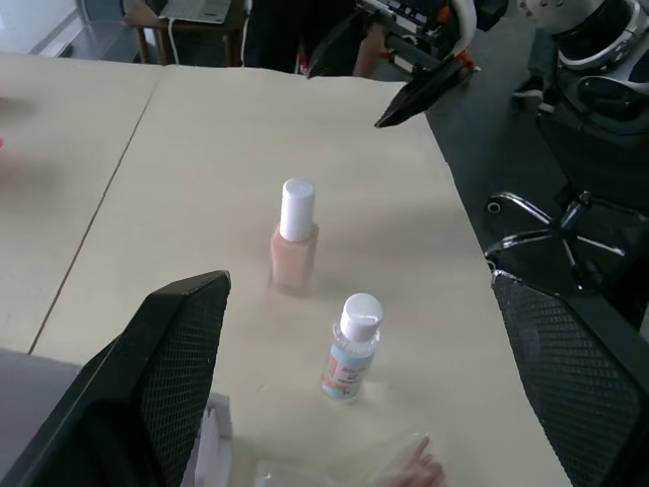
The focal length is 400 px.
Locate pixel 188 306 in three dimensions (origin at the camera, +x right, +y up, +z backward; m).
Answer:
(-0.025, -0.012, -0.074)

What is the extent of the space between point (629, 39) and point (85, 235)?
0.490 m

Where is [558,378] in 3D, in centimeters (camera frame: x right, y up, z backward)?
(4.4, -2.6, -7.4)

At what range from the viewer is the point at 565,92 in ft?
1.231

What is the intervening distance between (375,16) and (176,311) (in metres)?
0.295

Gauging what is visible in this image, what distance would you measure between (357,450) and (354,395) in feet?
0.117

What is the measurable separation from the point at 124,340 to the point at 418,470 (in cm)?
25.5

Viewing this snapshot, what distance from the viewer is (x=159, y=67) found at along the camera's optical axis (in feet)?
1.991

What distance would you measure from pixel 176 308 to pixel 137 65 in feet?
2.133

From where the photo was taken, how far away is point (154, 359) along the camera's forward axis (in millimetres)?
62

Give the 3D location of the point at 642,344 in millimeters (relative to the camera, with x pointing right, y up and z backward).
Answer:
(51, -16, -63)

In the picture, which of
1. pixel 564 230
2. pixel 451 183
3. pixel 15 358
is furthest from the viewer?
pixel 564 230

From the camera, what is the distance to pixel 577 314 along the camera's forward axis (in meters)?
0.070

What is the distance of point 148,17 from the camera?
1228mm

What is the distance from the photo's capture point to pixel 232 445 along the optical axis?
26.0cm

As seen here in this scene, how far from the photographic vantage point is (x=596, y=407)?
0.065m

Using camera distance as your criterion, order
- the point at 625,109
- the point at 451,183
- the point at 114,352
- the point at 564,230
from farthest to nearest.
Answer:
the point at 564,230, the point at 451,183, the point at 625,109, the point at 114,352

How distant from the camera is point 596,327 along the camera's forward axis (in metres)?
0.067

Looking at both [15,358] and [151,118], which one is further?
[151,118]

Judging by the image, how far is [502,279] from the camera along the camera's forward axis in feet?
0.302

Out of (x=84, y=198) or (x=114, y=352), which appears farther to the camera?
(x=84, y=198)

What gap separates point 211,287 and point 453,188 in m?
0.424

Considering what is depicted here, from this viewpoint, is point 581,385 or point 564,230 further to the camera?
point 564,230
